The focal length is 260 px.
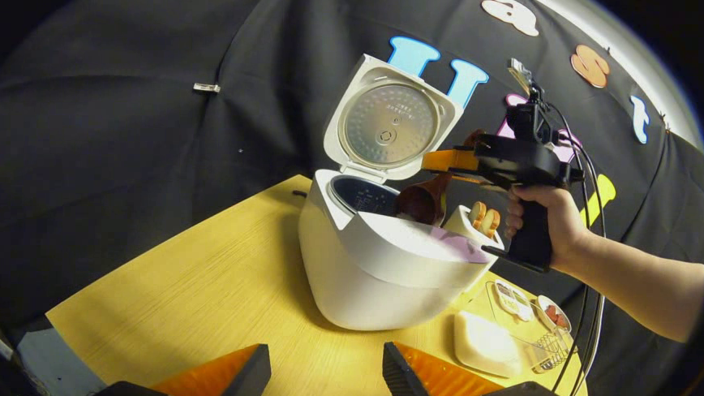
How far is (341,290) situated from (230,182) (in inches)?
27.87

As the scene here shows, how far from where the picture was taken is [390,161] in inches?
21.03

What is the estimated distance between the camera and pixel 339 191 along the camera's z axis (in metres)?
0.467

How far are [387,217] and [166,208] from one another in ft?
2.602

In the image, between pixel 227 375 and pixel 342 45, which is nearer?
pixel 227 375

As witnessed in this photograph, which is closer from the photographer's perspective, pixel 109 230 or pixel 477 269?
pixel 477 269

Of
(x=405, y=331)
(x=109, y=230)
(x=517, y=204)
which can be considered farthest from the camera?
(x=109, y=230)

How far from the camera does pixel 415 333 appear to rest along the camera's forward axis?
1.226 feet

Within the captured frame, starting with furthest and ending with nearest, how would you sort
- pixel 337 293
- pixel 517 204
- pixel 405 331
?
pixel 405 331 → pixel 337 293 → pixel 517 204

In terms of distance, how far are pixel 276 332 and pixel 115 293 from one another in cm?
22.0

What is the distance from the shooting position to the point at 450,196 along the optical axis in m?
0.812

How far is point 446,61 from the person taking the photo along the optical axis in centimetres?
68.7

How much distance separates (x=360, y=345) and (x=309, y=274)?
0.139 m

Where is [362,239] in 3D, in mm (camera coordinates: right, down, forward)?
(11, 48, 262)

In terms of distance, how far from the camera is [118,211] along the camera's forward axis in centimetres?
54.1

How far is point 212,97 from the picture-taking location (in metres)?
0.706

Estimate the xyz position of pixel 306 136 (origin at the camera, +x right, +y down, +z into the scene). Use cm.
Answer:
(-13.7, -22.2, 78.9)

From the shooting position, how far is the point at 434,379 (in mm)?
90

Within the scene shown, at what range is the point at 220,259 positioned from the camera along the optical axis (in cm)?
34.9

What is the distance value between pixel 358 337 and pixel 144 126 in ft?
2.569

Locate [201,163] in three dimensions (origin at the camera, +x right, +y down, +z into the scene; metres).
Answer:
(-0.497, -0.147, 0.761)

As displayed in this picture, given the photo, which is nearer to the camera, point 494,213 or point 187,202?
point 494,213

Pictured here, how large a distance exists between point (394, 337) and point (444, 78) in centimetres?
80.3
